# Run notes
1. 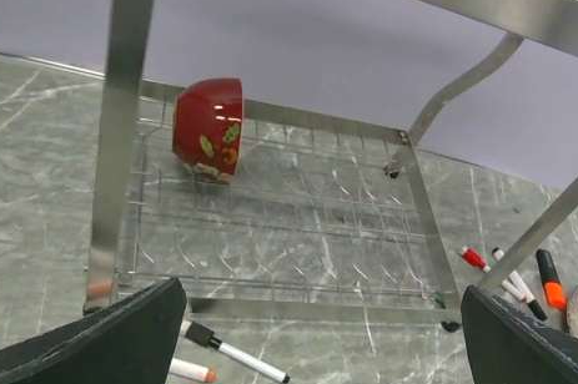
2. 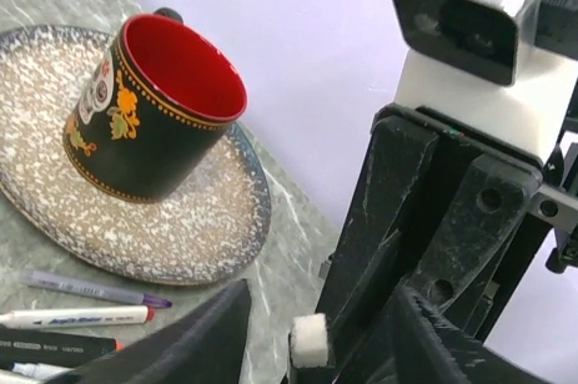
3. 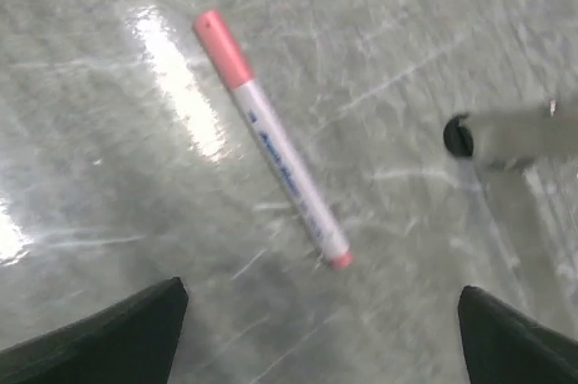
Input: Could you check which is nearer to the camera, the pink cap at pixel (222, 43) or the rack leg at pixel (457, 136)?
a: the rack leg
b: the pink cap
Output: b: the pink cap
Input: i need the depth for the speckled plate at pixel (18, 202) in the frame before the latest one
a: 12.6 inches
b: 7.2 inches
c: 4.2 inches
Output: a: 12.6 inches
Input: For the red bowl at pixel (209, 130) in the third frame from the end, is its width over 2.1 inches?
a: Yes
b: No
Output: a: Yes
